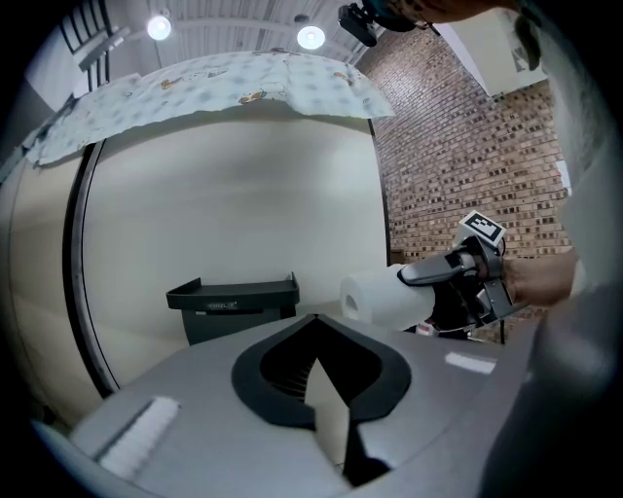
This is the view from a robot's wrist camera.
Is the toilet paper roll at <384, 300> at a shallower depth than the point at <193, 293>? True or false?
True

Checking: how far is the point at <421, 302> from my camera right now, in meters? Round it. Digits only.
0.15

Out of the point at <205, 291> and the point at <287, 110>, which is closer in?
point at <205, 291>

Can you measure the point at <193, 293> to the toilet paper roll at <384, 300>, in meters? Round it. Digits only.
0.25

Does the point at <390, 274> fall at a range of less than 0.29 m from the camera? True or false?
True

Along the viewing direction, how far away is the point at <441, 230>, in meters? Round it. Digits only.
1.33

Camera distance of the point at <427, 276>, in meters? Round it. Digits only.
0.14

